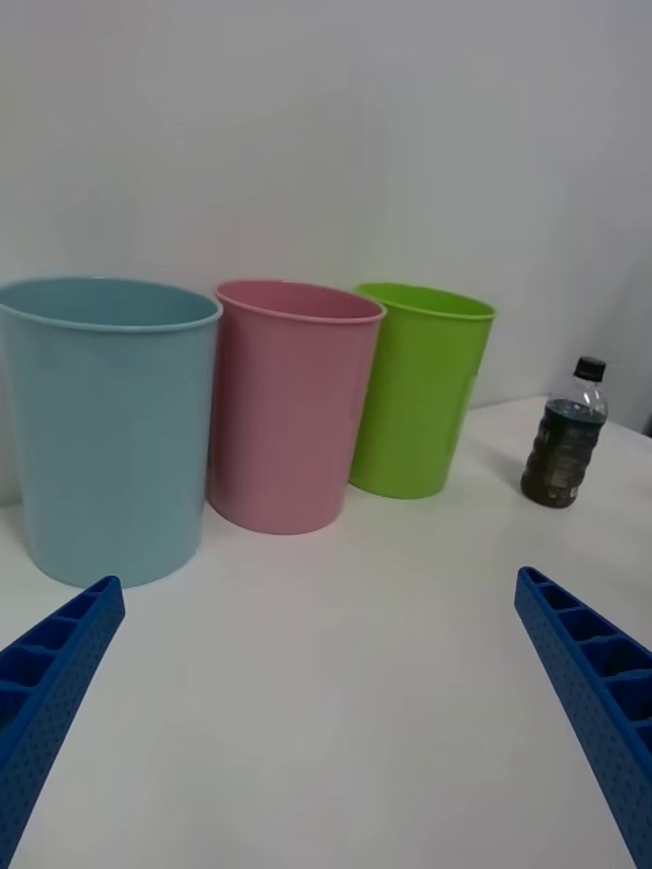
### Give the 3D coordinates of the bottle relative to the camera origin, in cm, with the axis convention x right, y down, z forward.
(27.3, -0.3, 60.9)

